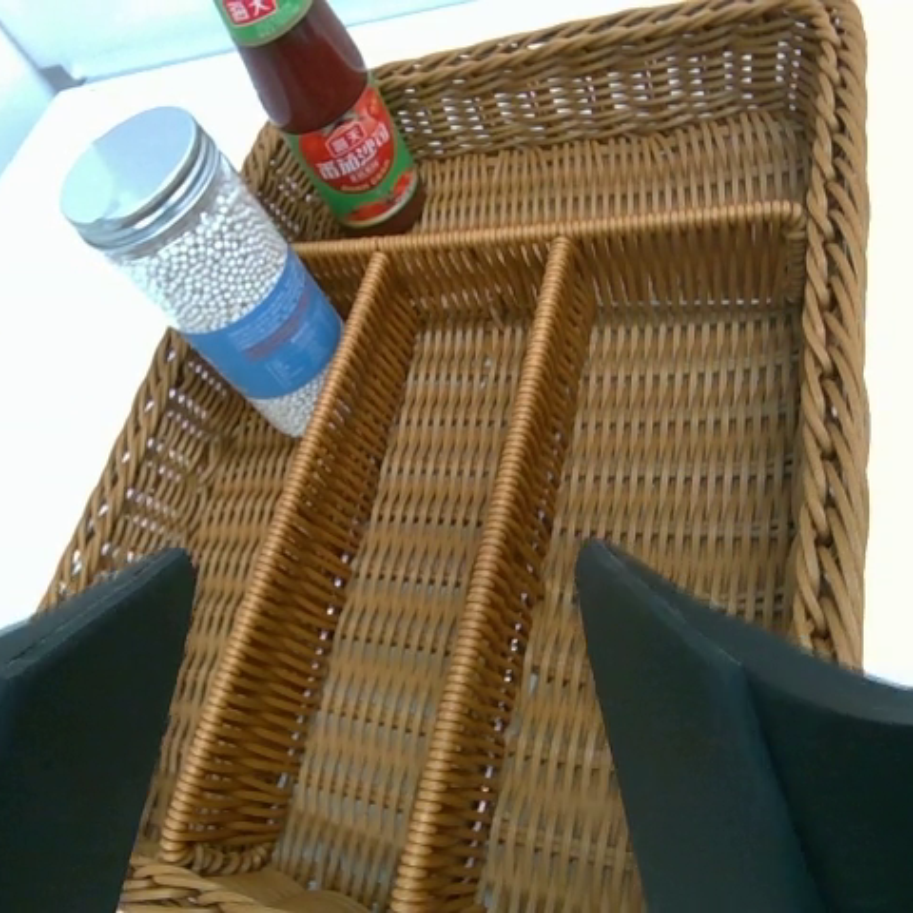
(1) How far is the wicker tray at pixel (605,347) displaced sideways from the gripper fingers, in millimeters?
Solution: Best guess: 91 millimeters right.
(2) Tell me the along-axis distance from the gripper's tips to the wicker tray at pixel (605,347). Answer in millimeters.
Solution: That'd be 164 millimeters.
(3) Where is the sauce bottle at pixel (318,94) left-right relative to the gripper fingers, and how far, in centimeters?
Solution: 3.3 centimeters left.
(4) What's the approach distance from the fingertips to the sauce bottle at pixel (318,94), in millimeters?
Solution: Something like 259 millimeters.
